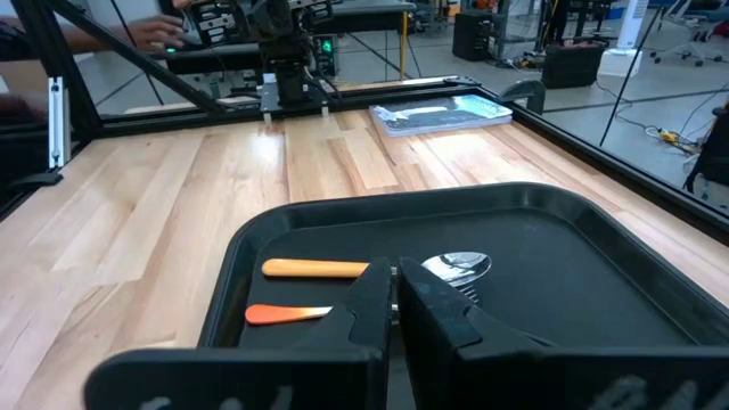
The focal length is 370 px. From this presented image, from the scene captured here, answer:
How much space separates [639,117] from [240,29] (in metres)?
3.562

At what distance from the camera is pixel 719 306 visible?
0.832ft

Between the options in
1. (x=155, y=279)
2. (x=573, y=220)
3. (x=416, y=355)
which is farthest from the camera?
(x=573, y=220)

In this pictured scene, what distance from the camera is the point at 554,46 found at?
3.568 metres

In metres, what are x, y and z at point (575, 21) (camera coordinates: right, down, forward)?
(2.580, -2.250, 4.382)

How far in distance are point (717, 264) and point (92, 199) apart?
2.180 ft

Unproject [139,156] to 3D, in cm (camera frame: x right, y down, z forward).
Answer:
(-34.4, -8.0, 56.7)

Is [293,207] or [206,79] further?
[206,79]

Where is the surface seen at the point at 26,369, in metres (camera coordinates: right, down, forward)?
(-0.234, 0.113, 0.255)

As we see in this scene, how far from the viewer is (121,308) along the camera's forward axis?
30.0 cm

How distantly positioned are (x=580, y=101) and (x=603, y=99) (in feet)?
0.807

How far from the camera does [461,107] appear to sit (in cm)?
66.8

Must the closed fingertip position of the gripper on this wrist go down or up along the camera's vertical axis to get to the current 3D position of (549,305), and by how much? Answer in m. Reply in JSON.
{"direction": "down", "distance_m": 0.057}

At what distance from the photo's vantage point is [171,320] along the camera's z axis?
0.288 m

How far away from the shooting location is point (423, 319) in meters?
0.072

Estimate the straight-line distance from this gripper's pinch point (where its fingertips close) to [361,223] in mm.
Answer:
276

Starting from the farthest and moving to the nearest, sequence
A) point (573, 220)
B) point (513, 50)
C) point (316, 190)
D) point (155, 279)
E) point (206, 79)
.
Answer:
point (513, 50)
point (206, 79)
point (316, 190)
point (573, 220)
point (155, 279)

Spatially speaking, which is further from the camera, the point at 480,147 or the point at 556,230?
the point at 480,147

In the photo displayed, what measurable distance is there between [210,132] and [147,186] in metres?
0.189

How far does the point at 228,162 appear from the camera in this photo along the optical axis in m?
0.532

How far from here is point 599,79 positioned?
3.870 meters

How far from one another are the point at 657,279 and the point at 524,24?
552.4cm

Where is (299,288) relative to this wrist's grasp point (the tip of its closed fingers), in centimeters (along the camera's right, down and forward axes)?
(-6.3, 4.9, 19.9)

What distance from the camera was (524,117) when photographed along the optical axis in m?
0.604

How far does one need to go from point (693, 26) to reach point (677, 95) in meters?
1.591

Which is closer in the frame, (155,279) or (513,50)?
(155,279)

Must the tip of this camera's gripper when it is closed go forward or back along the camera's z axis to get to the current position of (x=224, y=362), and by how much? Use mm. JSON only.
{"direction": "back", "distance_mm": 75}
